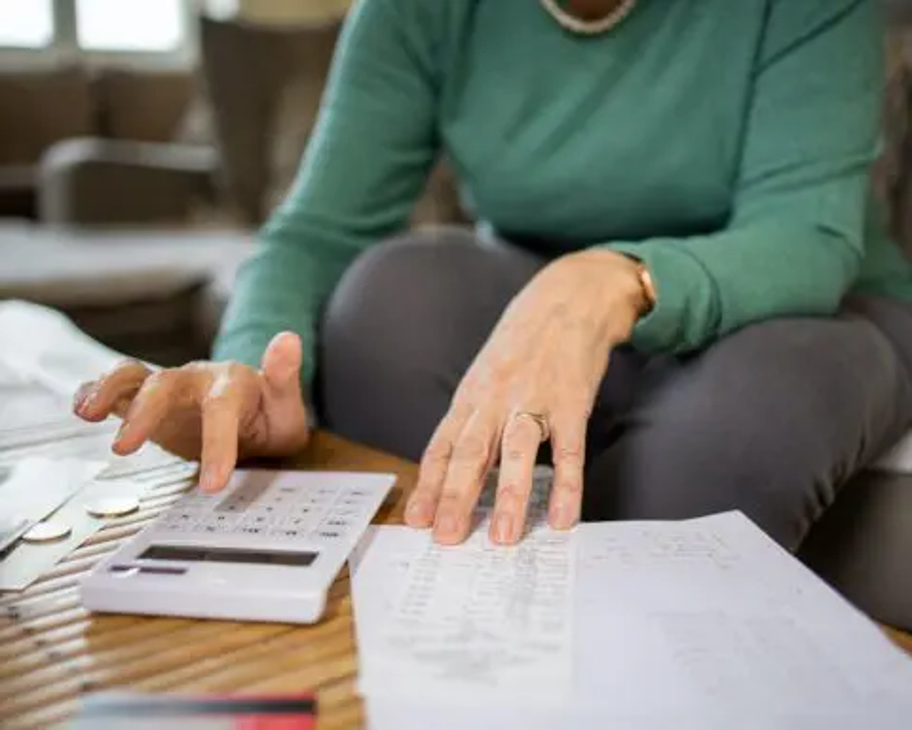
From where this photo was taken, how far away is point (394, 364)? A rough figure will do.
99 centimeters
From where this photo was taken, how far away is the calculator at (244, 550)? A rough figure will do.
75 centimeters
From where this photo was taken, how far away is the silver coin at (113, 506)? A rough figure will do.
83 centimeters
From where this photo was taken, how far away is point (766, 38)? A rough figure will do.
104 centimeters
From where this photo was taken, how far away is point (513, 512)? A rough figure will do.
77 centimeters
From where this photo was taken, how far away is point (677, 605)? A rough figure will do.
70 centimeters
